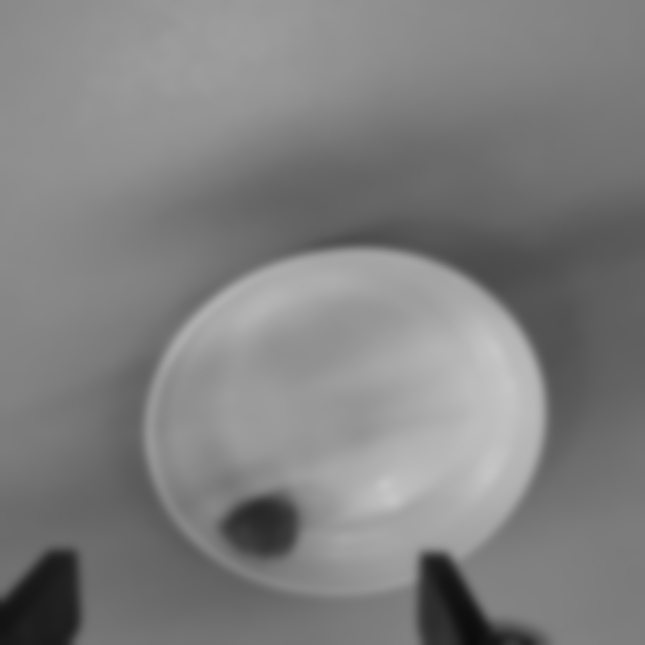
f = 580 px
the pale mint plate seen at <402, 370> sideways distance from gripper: Right: 0.069 m
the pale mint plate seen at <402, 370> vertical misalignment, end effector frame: Up: 0.038 m
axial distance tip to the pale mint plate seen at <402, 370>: 0.134 m
